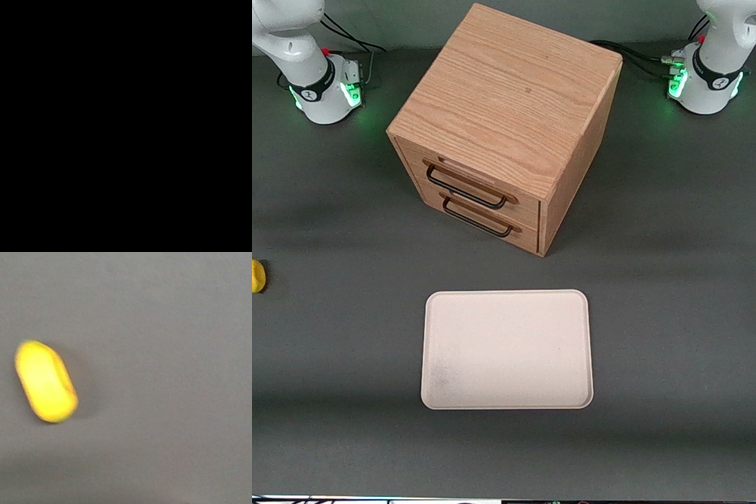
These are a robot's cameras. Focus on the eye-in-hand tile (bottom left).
What size is the lemon at column 45, row 382 along its longest edge in metres? A rough figure will do.
0.08 m.

Tell me how far into the scene the lemon at column 45, row 382 sits, measured from the camera. (Unit: metres) A rough figure will do.
0.39 m.

